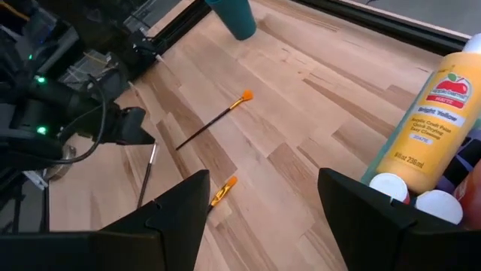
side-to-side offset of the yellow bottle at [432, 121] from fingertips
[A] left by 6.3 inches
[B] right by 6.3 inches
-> [B] right by 6.3 inches
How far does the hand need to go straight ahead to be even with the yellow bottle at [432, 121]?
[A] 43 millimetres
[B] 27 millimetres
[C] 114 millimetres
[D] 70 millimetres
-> [C] 114 millimetres
